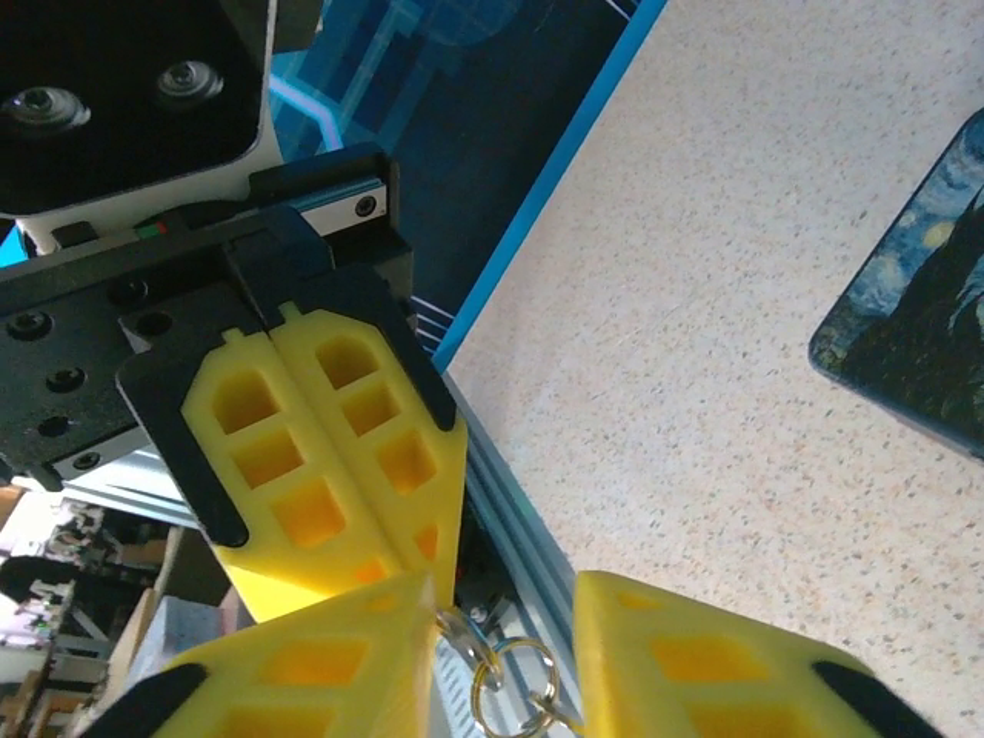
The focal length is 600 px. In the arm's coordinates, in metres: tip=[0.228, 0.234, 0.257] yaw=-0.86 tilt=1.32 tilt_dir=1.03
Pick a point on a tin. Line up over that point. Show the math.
Tin: pixel (923, 292)
Where the gripper would land: right of the picture
Offset right in the picture: about 0.052 m (measured parallel to the ground, though from here the point appears left of the landing spot)
Offset up in the picture: about 0.142 m
Picture right, in the arm's axes = (cos(yaw), sin(yaw)) = (cos(-0.86), sin(-0.86)) = (0.652, -0.758)
Picture up, in the arm's axes = (-sin(yaw), cos(yaw)) = (0.758, 0.652)
Move = offset right * picture right + offset up * picture up = 0.052 * (0.652, -0.758) + 0.142 * (0.758, 0.652) = (0.142, 0.053) m
Goal = tip + move = (0.228, 0.234) + (0.142, 0.053) = (0.370, 0.287) m
Length of the move = sqrt(0.142^2 + 0.053^2) = 0.152 m
Already lined up (within 0.02 m)? 0.152 >= 0.02, so no
